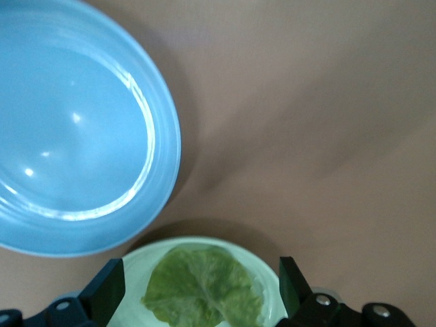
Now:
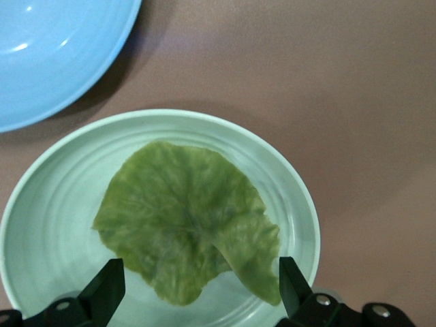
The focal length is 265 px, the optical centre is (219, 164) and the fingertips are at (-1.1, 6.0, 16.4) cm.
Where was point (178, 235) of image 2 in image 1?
[194, 301]
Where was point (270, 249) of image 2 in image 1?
[255, 310]
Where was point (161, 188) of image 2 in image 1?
[183, 274]
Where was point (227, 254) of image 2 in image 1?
[226, 315]
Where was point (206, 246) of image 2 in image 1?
[212, 307]
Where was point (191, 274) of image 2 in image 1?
[202, 324]
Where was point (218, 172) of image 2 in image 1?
[220, 263]
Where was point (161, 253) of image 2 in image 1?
[182, 310]
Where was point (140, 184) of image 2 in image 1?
[170, 272]
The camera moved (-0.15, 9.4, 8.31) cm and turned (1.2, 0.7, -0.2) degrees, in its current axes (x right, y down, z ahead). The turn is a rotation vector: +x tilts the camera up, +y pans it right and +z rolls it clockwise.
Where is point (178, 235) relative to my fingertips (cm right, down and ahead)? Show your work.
In image 1: (194, 301)
Lens distortion: small
With the camera's turn undone = (194, 301) rotated by (-1.2, -0.7, 0.2) degrees = (190, 308)
Shift in y = 308 − 235 = 73 px
Pixels from centre = 308 − 164 = 144 px
Depth = (focal length × move down − pixels from centre × move ahead) ÷ shift = (265 × 9.4 − 144 × 8.31) ÷ 73 = (2491 − 1196.64) ÷ 73 = 1294.36 ÷ 73 = 17.7 cm
Right of the camera = (x − centre x) × depth ÷ focal length = (178 − 219) × 17.7 ÷ 265 = -2.7 cm
Down from the camera = (y − centre y) × depth ÷ focal length = (235 − 164) × 17.7 ÷ 265 = 4.7 cm
Offset = (right, down, depth) − fingertips = (-2.7, 4.7, 17.7) − (-1.1, 6.0, 16.4) = (-1.6, -1.3, 1.3) cm
Is that point where the fingertips would close? maybe
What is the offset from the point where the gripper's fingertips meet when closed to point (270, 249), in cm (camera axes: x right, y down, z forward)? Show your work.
In image 1: (255, 310)
Lens distortion: small
With the camera's turn undone = (255, 310) rotated by (-1.2, -0.7, 0.2) degrees = (252, 317)
Shift in y = 317 − 249 = 68 px
Pixels from centre = 317 − 164 = 153 px
Depth = (focal length × move down − pixels from centre × move ahead) ÷ shift = (265 × 9.4 − 153 × 8.31) ÷ 68 = (2491 − 1271.43) ÷ 68 = 1219.57 ÷ 68 = 17.9 cm
Right of the camera = (x − centre x) × depth ÷ focal length = (270 − 219) × 17.9 ÷ 265 = 3.4 cm
Down from the camera = (y − centre y) × depth ÷ focal length = (249 − 164) × 17.9 ÷ 265 = 5.7 cm
Offset = (right, down, depth) − fingertips = (3.4, 5.7, 17.9) − (-1.1, 6.0, 16.4) = (4.5, -0.3, 1.5) cm
Is that point where the fingertips would close? maybe
